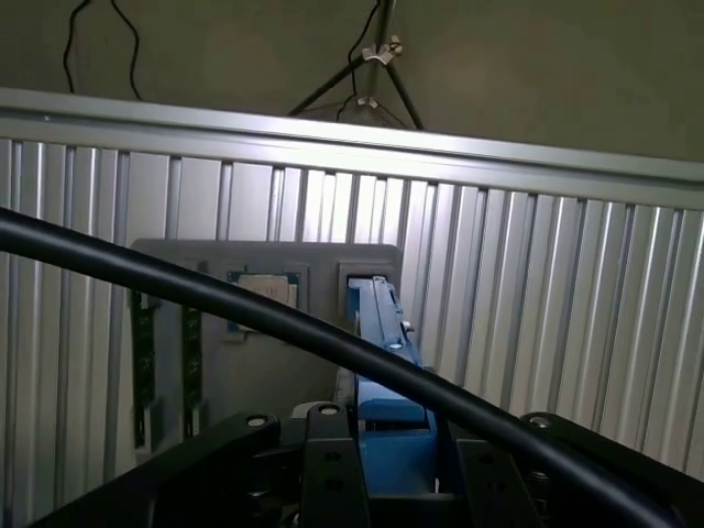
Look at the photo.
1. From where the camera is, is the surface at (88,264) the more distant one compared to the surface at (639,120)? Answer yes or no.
no
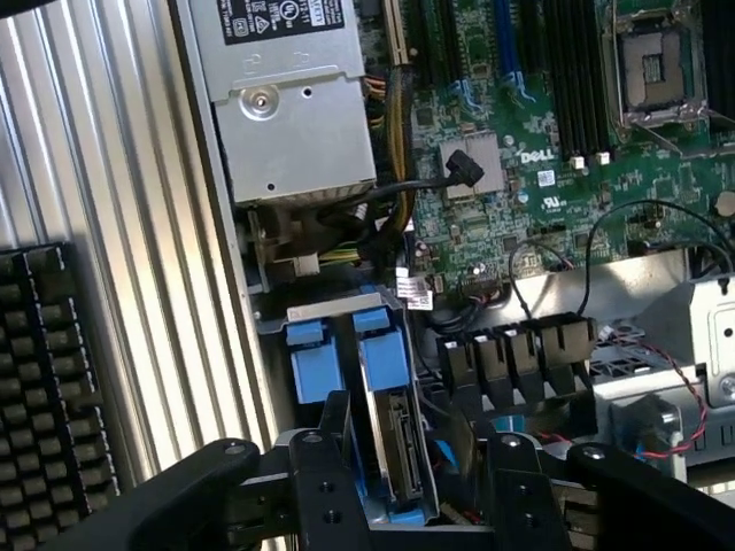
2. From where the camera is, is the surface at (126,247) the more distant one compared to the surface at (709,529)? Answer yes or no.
yes
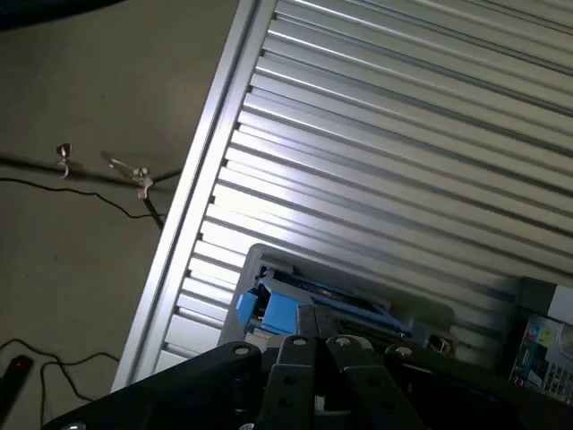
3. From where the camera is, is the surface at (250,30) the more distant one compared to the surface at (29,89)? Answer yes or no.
no
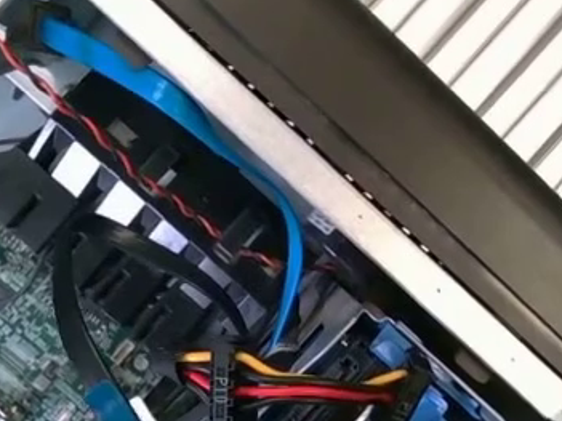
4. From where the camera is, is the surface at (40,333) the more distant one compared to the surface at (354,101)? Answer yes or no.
yes
